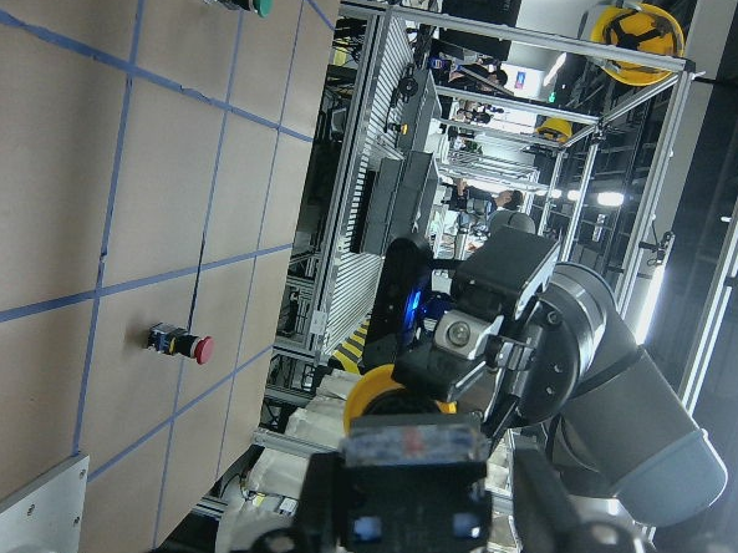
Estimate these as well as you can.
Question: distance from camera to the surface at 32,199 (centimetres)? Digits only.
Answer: 51.1

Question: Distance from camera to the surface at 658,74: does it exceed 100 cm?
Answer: yep

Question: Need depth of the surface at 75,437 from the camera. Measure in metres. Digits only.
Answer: 0.663

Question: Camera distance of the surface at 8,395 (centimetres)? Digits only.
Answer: 53.9

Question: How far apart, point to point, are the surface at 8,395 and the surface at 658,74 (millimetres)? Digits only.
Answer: 2330

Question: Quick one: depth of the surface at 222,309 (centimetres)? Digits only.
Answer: 101.2

